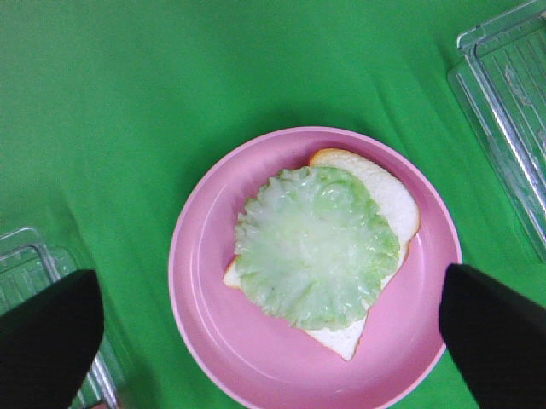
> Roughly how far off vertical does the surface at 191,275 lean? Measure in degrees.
44 deg
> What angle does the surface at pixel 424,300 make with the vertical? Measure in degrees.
65 deg
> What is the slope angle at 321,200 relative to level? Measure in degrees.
1 deg
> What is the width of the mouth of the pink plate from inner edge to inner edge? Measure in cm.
20cm
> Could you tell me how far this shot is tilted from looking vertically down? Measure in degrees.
5 deg
